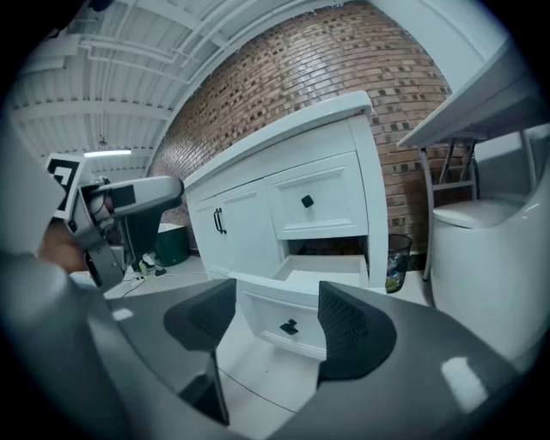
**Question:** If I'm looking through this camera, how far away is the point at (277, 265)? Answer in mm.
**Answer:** 469mm.

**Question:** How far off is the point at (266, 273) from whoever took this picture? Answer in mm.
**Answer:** 510mm.

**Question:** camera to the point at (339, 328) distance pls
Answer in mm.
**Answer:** 61mm.

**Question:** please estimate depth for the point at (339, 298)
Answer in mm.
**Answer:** 64mm.

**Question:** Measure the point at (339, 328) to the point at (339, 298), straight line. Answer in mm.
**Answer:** 22mm.

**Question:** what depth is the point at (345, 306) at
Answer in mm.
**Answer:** 58mm.

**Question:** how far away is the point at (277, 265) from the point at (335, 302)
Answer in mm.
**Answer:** 422mm.

